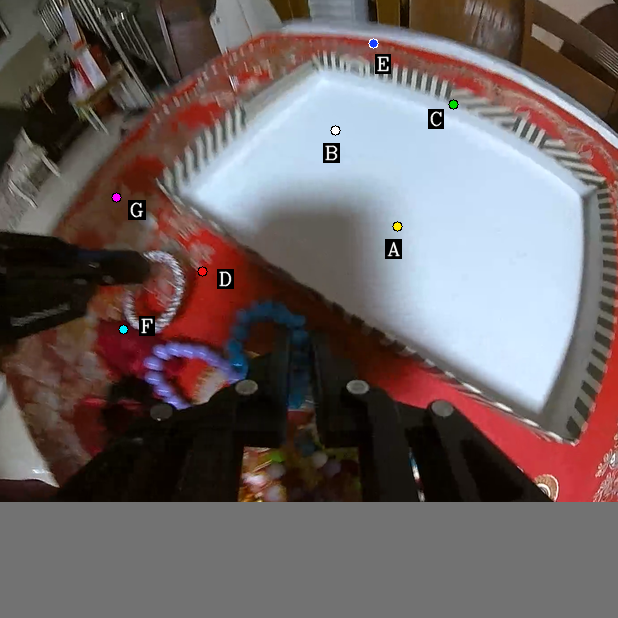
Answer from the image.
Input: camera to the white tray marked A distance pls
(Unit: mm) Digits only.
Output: 177
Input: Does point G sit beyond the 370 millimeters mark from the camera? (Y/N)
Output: N
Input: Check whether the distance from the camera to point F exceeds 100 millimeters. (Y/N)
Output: Y
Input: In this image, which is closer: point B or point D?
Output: point D
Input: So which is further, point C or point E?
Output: point E
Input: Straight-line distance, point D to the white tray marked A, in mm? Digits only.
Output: 139
